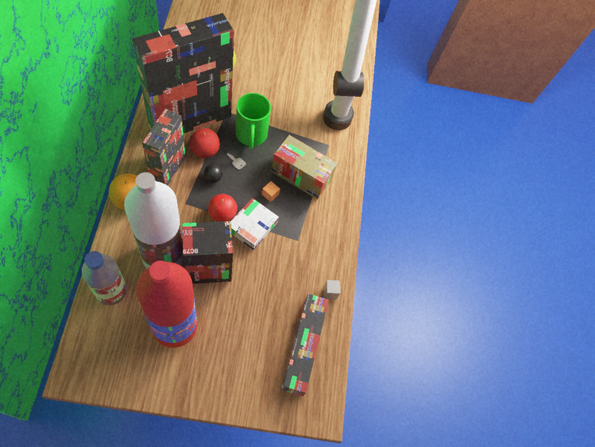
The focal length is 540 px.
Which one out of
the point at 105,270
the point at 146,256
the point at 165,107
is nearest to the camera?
the point at 105,270

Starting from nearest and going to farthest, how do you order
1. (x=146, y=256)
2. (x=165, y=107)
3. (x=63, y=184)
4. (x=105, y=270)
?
(x=105, y=270), (x=146, y=256), (x=165, y=107), (x=63, y=184)

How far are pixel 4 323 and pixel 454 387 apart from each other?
4.292 ft

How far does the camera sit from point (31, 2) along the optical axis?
1133 mm

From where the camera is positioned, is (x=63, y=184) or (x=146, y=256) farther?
(x=63, y=184)

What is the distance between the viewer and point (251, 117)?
1304mm

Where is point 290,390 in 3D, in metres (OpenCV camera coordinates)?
(-0.014, 0.319, 1.033)

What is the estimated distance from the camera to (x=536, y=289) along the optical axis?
191.8 cm

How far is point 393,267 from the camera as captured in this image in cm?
188.2

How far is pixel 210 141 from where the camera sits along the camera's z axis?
3.954ft

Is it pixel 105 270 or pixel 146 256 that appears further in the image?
pixel 146 256

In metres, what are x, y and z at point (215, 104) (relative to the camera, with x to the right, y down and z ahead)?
(-0.188, -0.272, 1.238)

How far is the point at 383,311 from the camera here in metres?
1.806

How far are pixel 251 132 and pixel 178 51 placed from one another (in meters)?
0.242

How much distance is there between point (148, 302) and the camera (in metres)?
0.842

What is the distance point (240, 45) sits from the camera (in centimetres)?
141.5

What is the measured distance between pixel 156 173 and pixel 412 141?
1248mm

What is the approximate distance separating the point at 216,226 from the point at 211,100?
0.352 metres

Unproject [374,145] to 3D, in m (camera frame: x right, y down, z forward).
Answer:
(0.299, -0.302, 2.096)

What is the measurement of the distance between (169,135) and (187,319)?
380 mm

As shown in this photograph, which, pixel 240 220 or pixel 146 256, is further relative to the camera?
pixel 240 220

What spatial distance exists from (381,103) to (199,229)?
4.553 ft

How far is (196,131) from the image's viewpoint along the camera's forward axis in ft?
3.987
